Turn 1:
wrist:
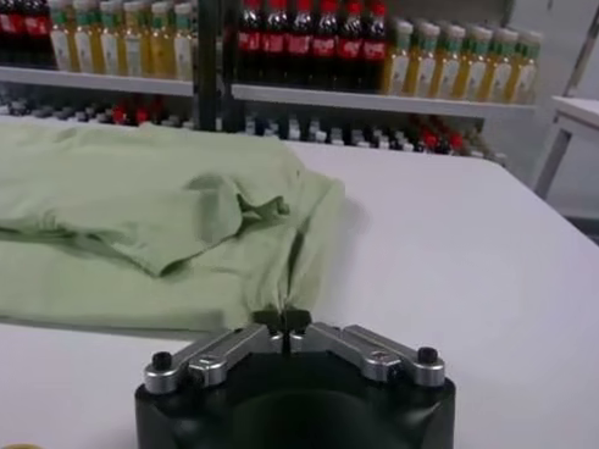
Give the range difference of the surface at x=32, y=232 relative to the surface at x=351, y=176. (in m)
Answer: Estimated -0.160m.
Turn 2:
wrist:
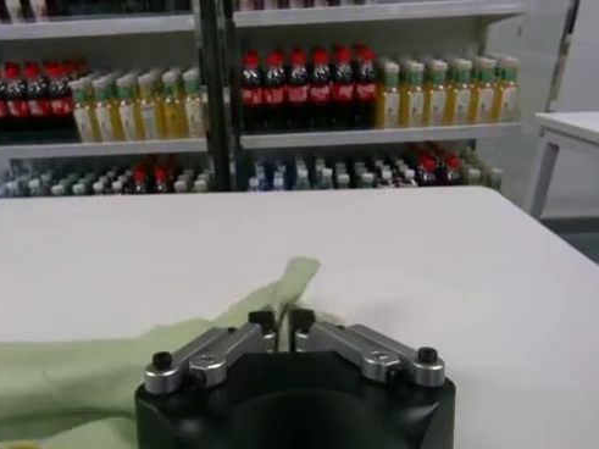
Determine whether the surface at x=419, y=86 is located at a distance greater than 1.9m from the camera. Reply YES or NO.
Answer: NO
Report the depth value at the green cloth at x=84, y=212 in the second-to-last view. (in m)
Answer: 0.294m, roughly.
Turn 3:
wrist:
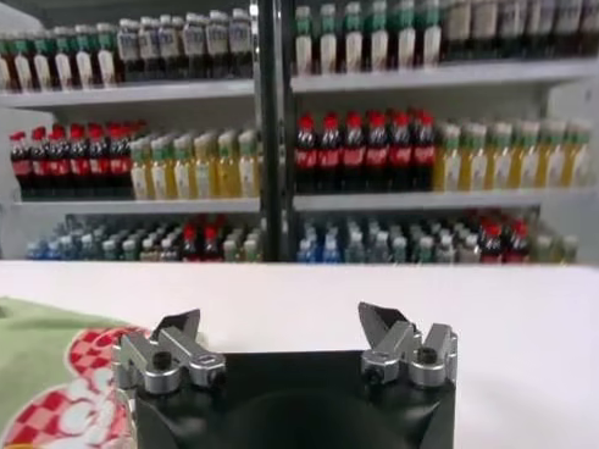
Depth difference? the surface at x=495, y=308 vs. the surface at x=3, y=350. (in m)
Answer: Looks like 0.149m.
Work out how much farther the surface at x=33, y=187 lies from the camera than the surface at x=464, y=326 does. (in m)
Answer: 0.928m.
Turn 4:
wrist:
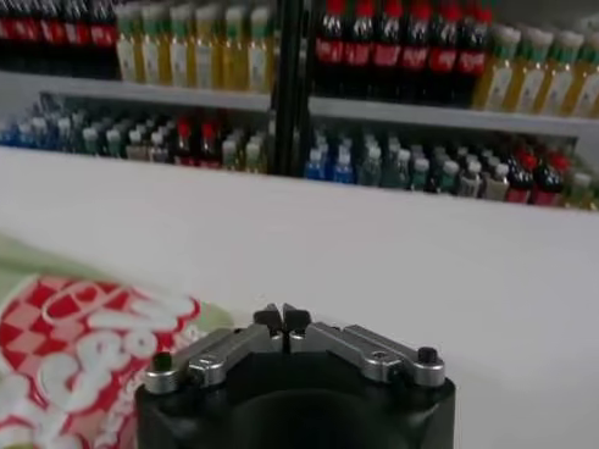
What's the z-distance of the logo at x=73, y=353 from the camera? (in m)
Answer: Approximately 0.177m.
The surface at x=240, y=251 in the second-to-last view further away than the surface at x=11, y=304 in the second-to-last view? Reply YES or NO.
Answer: YES
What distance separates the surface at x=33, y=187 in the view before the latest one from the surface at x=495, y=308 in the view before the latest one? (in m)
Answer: My estimate is 1.464m.
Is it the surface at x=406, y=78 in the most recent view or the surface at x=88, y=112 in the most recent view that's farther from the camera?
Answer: The surface at x=88, y=112 in the most recent view is further.
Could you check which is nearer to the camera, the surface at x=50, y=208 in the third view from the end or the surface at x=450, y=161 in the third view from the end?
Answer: The surface at x=50, y=208 in the third view from the end, by the look of it.
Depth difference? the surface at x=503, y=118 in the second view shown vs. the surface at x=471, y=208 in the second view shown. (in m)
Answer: Around 0.750m, I think.
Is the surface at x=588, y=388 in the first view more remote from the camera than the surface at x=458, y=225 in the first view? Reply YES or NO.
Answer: NO
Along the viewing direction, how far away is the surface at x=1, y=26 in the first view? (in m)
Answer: Around 1.107m.
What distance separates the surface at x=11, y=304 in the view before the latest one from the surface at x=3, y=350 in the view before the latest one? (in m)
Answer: About 0.081m, straight-line.
